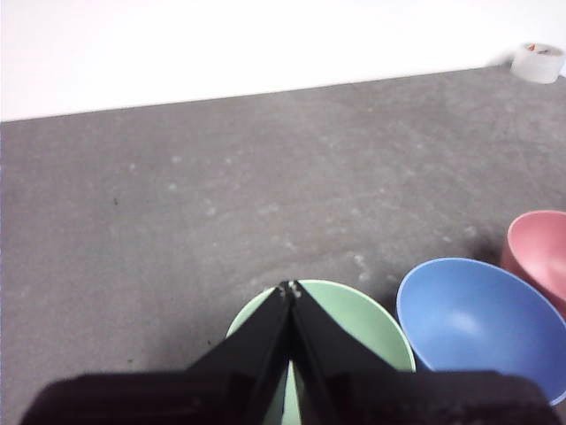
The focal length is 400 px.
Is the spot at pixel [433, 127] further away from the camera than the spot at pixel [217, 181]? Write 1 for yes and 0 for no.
1
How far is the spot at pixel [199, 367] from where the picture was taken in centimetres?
Somewhere near 7.8 cm.
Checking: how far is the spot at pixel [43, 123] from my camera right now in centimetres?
69.9 cm or so.
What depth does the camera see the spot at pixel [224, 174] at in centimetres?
It's roughly 61.5 cm from the lens.
